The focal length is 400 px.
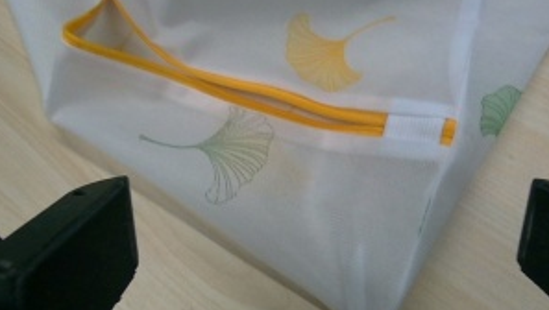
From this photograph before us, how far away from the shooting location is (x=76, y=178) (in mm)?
213

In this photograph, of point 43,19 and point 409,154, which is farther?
point 43,19

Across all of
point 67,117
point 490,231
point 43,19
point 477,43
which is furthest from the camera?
point 43,19

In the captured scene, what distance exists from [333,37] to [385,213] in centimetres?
9.8

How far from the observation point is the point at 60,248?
0.063 m

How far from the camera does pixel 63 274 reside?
0.064m

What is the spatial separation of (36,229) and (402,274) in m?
0.134

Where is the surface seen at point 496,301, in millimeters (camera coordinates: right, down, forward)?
(88, 58, 154)

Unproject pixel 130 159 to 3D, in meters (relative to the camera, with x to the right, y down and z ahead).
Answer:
(-0.073, 0.002, 0.207)

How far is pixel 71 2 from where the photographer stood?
262 millimetres

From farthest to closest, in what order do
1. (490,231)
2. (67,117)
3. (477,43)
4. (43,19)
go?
(43,19)
(67,117)
(477,43)
(490,231)

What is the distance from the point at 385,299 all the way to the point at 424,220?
3.7 cm

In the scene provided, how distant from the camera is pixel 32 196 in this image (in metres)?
0.214

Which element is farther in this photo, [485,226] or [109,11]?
[109,11]

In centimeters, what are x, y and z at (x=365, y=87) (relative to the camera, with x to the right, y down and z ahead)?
(4.5, -3.3, 19.9)

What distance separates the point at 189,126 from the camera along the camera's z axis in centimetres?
20.9

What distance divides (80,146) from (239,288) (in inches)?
4.67

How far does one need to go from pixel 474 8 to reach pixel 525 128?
68 millimetres

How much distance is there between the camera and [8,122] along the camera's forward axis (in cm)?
23.7

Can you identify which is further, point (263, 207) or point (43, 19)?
point (43, 19)

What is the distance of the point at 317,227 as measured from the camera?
176 mm

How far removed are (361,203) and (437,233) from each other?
3.4cm

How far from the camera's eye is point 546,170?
6.66 inches
